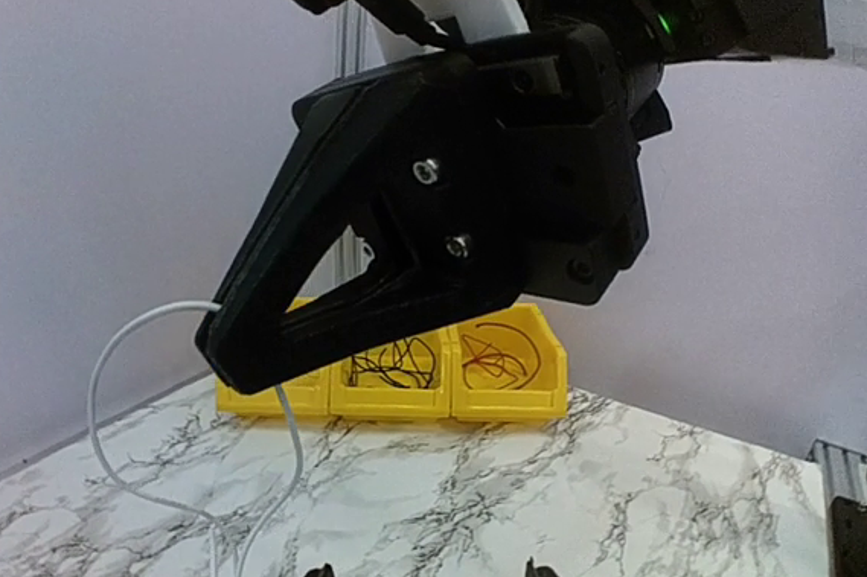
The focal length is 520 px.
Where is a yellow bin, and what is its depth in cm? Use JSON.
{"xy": [509, 367], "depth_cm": 61.8}
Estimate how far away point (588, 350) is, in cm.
64.9
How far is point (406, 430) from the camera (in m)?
0.525
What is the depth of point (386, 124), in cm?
10.4
